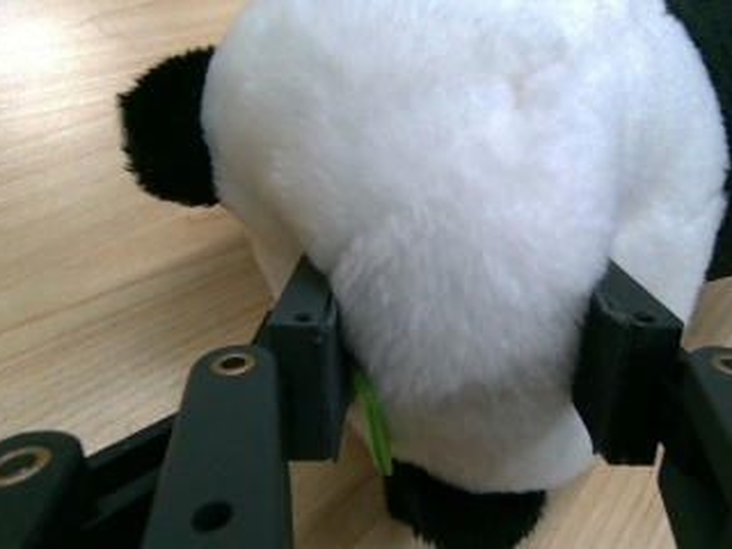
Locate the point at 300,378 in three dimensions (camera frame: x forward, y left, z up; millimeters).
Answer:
(76, 10, -16)

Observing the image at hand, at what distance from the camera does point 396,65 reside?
9.1cm

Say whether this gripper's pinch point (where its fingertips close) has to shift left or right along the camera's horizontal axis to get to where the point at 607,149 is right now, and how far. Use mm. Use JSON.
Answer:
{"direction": "right", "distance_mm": 28}

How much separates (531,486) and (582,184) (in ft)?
0.219

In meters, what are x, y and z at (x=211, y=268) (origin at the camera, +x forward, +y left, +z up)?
(0.159, 0.048, 0.002)

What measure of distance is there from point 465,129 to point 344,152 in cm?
2.3

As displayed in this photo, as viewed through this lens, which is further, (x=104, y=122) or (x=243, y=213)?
(x=104, y=122)

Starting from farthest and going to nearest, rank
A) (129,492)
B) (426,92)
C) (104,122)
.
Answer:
1. (104,122)
2. (426,92)
3. (129,492)

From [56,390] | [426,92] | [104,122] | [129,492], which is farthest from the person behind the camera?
[104,122]

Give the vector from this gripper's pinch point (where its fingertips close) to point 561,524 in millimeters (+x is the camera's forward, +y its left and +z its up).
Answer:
(29, -40, -66)

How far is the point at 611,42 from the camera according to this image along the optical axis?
0.094 metres

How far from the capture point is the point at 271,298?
0.520 feet

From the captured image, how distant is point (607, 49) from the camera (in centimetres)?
9.3

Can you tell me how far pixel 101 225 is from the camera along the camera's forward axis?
0.515 feet

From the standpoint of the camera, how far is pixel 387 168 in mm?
90

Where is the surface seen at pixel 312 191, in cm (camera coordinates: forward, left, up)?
(9.1, 1.0, 1.5)

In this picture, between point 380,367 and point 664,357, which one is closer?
point 664,357

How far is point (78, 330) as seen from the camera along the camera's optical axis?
0.137m

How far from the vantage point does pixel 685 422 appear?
64 mm

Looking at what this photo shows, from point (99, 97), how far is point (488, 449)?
179 millimetres

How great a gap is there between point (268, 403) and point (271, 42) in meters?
0.072

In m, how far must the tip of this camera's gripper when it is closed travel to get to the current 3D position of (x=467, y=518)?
0.051

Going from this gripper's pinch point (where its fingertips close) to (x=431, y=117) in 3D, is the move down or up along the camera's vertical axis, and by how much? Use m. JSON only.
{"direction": "up", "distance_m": 0.036}

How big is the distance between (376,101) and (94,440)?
0.340ft

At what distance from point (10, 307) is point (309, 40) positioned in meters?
0.107

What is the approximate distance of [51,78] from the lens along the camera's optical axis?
7.26 inches

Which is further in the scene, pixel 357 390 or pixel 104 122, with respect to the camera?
pixel 104 122
